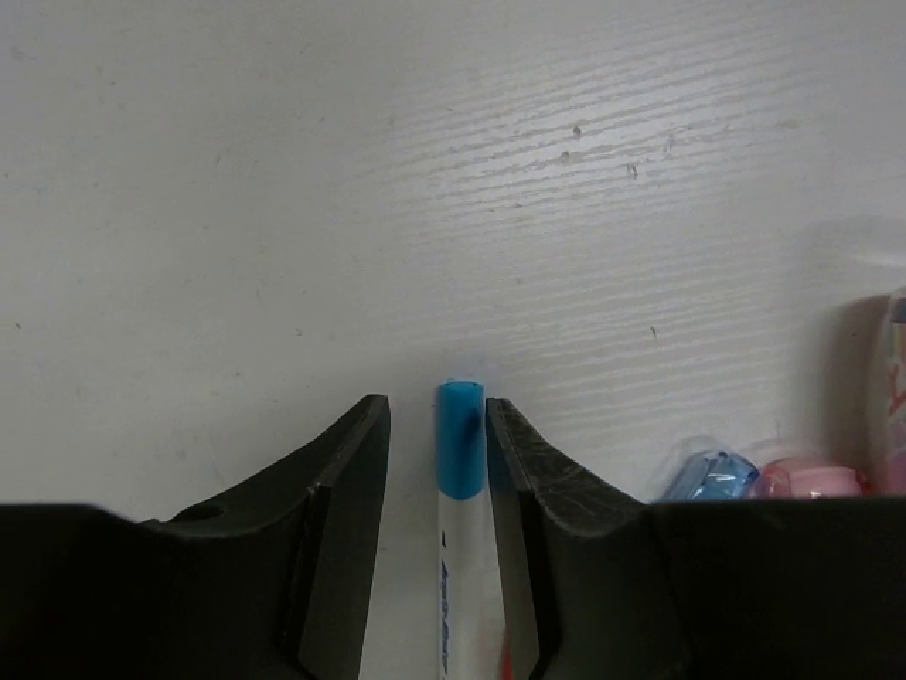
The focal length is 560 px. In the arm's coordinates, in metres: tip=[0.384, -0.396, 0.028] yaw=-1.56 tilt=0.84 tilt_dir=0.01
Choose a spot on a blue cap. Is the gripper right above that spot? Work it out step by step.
Blue cap: pixel (460, 439)
Where the gripper would land: (435, 406)
Error right in the picture ≈ 0.007 m
Error up in the picture ≈ -0.009 m
Picture right, in the arm's axes = (cos(yaw), sin(yaw)) = (cos(-1.56), sin(-1.56)) = (0.011, -1.000)
Picture up, in the arm's axes = (-sin(yaw), cos(yaw)) = (1.000, 0.011)
Move = error right * picture right + error up * picture up = 0.007 * (0.011, -1.000) + (-0.009) * (1.000, 0.011) = (-0.009, -0.007) m
Goal = tip + move = (0.384, -0.396) + (-0.009, -0.007) = (0.375, -0.403) m
Distance to move = sqrt((-0.009)^2 + (-0.007)^2) = 0.011 m
Lined up (within 0.02 m)? 0.011 < 0.02, so yes
